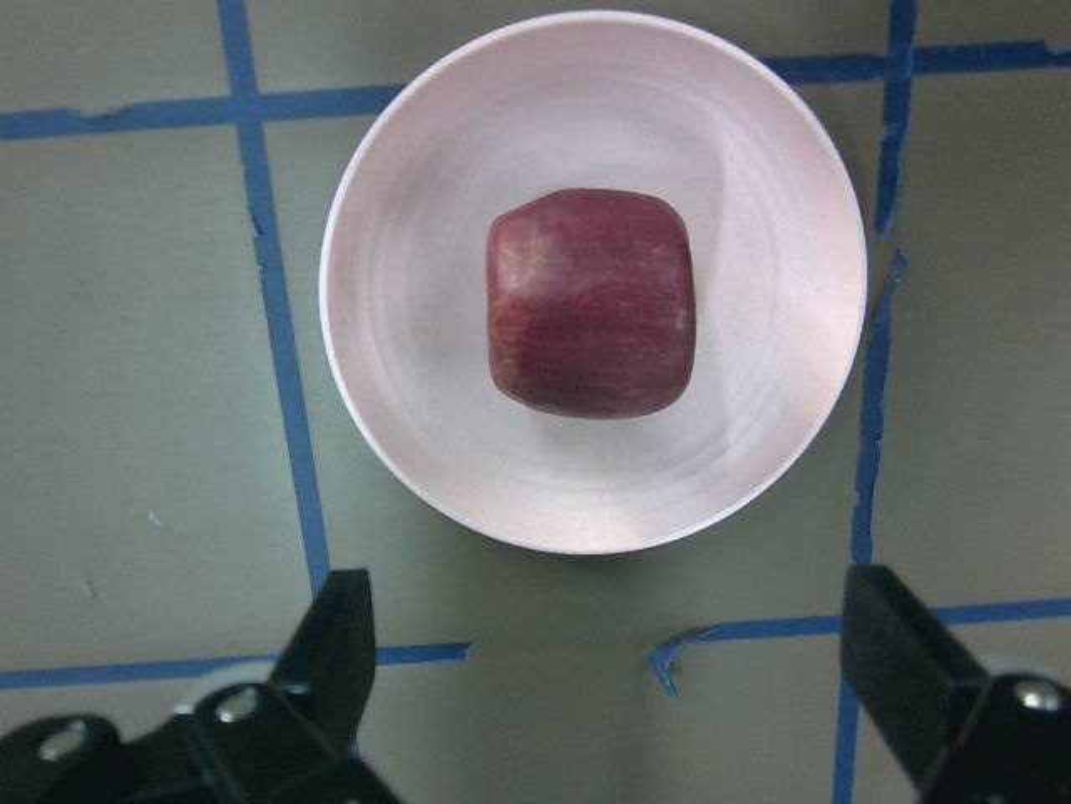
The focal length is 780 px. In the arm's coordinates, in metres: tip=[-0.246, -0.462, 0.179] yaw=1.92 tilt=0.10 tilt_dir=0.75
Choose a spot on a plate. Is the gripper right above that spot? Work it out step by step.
Plate: pixel (578, 99)
Going straight down, the gripper lands at: (578, 426)
Gap right in the image ≈ 0.004 m
Gap up in the image ≈ 0.103 m
Image right, in the arm's axes = (cos(yaw), sin(yaw)) = (cos(1.92), sin(1.92)) = (-0.342, 0.940)
Image up, in the arm's axes = (-sin(yaw), cos(yaw)) = (-0.940, -0.342)
Move = gap right × image right + gap up × image up = 0.004 × (-0.342, 0.940) + 0.103 × (-0.940, -0.342) = (-0.098, -0.031) m
Target = tip + move = (-0.246, -0.462) + (-0.098, -0.031) = (-0.344, -0.493) m
Distance to move = √((-0.098)² + (-0.031)²) = 0.103 m
Lined up (within 0.02 m)? 0.103 ≥ 0.02, so no
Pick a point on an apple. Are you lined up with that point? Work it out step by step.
Apple: pixel (589, 267)
Going straight down, the gripper lands at: (578, 426)
Gap right in the image ≈ 0.003 m
Gap up in the image ≈ 0.053 m
Image right, in the arm's axes = (cos(yaw), sin(yaw)) = (cos(1.92), sin(1.92)) = (-0.342, 0.940)
Image up, in the arm's axes = (-sin(yaw), cos(yaw)) = (-0.940, -0.342)
Move = gap right × image right + gap up × image up = 0.003 × (-0.342, 0.940) + 0.053 × (-0.940, -0.342) = (-0.051, -0.015) m
Target = tip + move = (-0.246, -0.462) + (-0.051, -0.015) = (-0.297, -0.477) m
Distance to move = √((-0.051)² + (-0.015)²) = 0.053 m
Lined up (within 0.02 m)? 0.053 ≥ 0.02, so no
